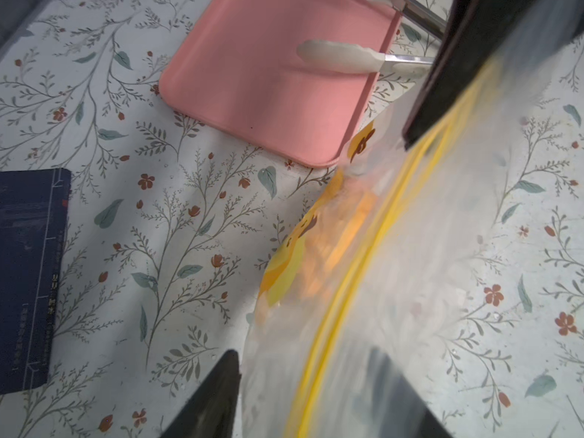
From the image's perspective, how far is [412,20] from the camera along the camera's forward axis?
30.2 cm

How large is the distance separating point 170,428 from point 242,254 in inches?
6.92

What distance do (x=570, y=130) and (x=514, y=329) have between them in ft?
0.713

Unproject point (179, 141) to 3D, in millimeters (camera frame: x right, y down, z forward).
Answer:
(-119, -78, 272)

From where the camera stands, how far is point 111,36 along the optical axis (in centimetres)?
31.2

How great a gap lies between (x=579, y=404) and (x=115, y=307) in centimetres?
40.1

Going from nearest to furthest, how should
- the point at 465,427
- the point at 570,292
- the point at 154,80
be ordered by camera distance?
the point at 465,427 < the point at 570,292 < the point at 154,80

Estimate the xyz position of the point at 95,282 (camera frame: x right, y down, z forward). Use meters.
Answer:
(-0.179, 0.054, 0.236)

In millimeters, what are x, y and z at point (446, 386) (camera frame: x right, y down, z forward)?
(129, 131, 203)

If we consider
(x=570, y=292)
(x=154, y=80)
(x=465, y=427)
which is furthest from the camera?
(x=154, y=80)

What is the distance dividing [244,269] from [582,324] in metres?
0.305

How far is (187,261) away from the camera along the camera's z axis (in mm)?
238

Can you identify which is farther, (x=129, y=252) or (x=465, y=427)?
(x=129, y=252)

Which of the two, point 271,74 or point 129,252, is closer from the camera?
point 129,252

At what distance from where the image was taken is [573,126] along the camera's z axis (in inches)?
10.28

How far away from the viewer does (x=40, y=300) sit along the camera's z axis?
0.738 feet

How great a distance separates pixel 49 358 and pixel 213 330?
139mm

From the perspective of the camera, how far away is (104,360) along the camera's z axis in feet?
0.716

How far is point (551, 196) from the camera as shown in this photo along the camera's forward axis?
0.791 feet

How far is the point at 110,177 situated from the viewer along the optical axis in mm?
263

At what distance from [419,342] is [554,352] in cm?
11.6

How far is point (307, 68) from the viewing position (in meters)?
0.287

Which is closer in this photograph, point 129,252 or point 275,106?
point 129,252
